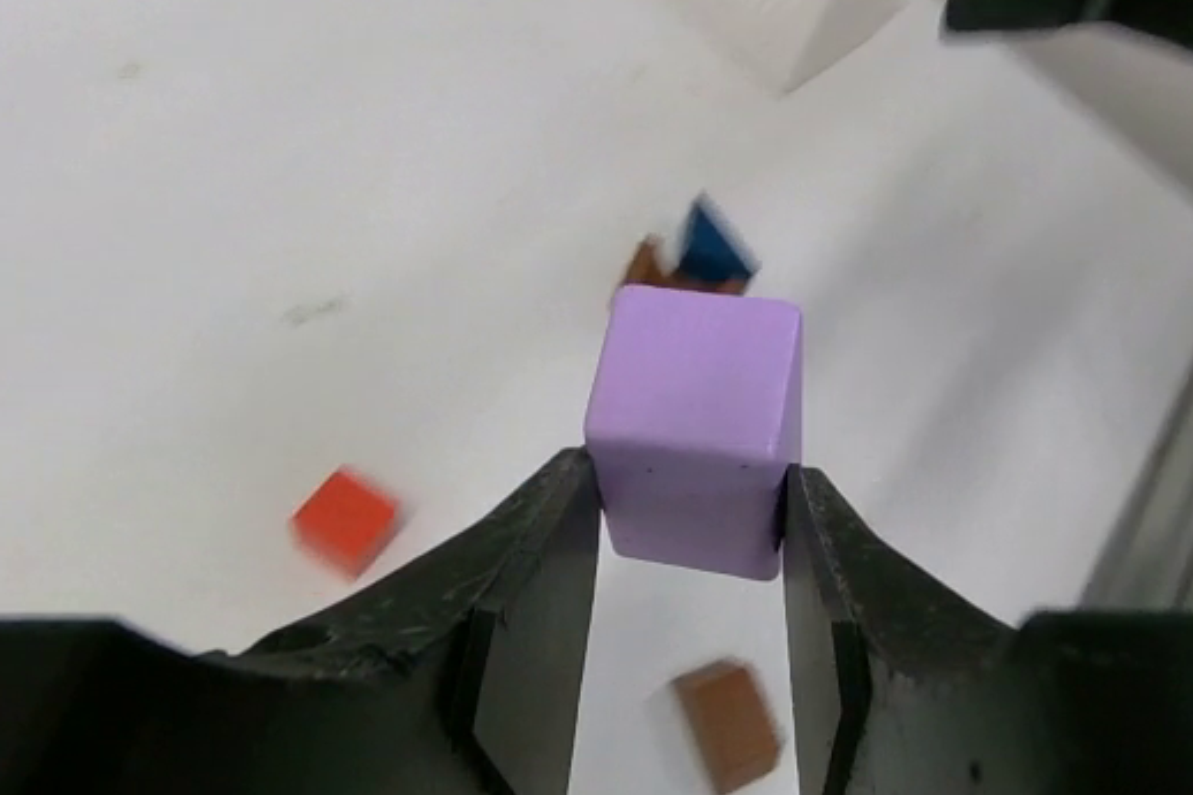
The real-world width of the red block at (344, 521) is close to 0.034 metres.
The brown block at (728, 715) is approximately 0.033 metres in width.
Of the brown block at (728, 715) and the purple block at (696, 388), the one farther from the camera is the brown block.
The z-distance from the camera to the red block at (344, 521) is 0.353 metres.
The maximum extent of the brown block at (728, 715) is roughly 0.048 metres.
